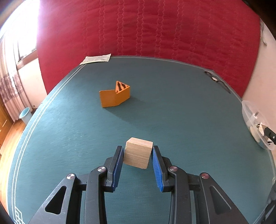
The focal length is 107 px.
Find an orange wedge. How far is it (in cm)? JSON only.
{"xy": [114, 96], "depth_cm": 19.7}
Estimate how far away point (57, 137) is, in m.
0.153
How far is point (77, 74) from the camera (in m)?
0.323
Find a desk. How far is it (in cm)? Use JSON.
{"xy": [181, 106], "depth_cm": 22.8}
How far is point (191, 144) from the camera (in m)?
0.165
